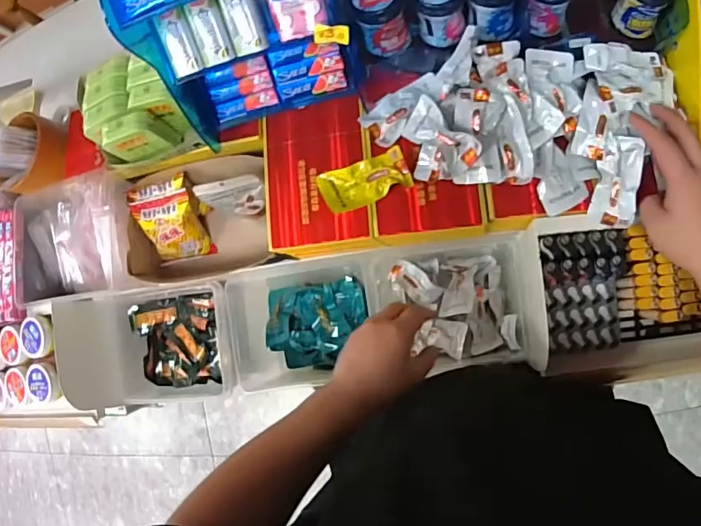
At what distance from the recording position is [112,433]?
153.0 centimetres

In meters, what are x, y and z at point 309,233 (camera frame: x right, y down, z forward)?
(-0.041, -0.030, 0.507)

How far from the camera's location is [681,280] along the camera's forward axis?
1.350 ft

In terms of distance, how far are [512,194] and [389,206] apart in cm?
11.9

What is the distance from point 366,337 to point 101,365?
426 mm

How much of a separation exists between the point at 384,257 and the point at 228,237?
0.649 ft

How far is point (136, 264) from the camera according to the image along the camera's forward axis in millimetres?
596

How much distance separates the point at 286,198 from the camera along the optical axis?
51.2 cm

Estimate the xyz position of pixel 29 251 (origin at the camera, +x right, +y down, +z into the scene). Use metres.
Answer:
(-0.456, -0.028, 0.622)

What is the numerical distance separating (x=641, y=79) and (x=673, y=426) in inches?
46.41

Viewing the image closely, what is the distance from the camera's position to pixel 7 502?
5.345 feet

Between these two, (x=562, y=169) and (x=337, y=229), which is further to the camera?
(x=337, y=229)

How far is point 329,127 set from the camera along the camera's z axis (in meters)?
0.515

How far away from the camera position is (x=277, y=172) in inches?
20.53

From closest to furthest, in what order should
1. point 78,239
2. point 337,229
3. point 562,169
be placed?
point 562,169 < point 337,229 < point 78,239

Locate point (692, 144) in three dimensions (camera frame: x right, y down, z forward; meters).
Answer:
(0.288, -0.111, 0.360)

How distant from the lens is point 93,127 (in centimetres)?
47.1

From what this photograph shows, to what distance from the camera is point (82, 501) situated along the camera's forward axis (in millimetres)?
1521

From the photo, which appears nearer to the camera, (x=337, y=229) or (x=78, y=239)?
(x=337, y=229)

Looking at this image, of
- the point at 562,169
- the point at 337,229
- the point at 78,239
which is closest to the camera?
the point at 562,169

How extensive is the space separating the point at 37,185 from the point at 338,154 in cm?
38.2

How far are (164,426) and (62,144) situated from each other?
1.175 m
